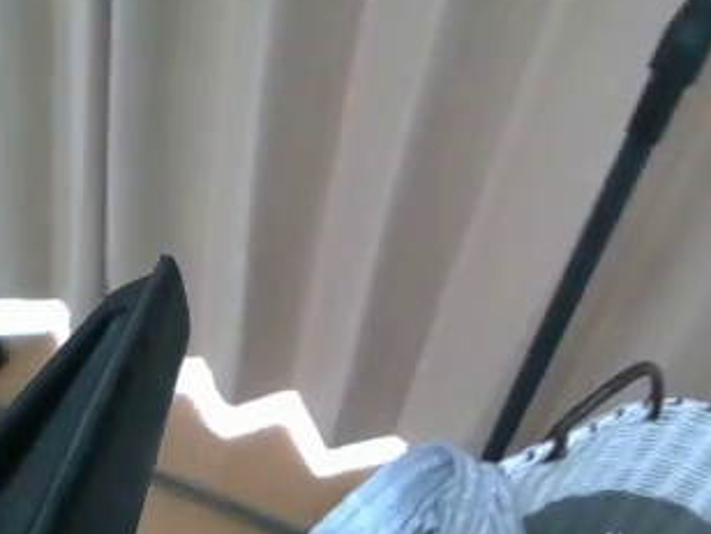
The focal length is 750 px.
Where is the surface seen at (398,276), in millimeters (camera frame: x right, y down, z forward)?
(56, 14, 964)

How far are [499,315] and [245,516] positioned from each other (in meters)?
0.416

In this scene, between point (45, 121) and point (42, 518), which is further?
point (45, 121)

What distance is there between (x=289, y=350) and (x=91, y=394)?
94.0cm

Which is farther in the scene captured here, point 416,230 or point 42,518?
point 416,230

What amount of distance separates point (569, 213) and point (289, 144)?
1.075ft

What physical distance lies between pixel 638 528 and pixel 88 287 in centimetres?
81.1

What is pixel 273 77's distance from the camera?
0.856 m

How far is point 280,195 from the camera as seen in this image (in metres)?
0.934

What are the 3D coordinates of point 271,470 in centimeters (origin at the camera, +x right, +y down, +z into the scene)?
(-11.4, 28.1, 103.4)

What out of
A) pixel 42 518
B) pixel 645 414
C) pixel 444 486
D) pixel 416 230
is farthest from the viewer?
pixel 416 230

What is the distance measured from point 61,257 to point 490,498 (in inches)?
31.48

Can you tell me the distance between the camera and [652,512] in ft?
2.632

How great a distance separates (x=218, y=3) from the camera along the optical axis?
84.6 cm

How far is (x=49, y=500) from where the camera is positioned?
11.7cm

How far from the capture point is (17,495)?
0.388 feet

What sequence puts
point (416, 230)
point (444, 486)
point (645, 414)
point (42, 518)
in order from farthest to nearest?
point (416, 230) > point (645, 414) > point (444, 486) > point (42, 518)

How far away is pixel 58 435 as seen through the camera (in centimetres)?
12.9

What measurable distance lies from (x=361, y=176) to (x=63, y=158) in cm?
39.0

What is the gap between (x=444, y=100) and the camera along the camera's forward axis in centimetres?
82.3

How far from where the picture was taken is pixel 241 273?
1025 mm

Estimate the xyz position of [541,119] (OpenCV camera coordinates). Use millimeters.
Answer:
(195, -153, 792)

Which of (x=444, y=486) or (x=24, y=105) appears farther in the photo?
(x=24, y=105)
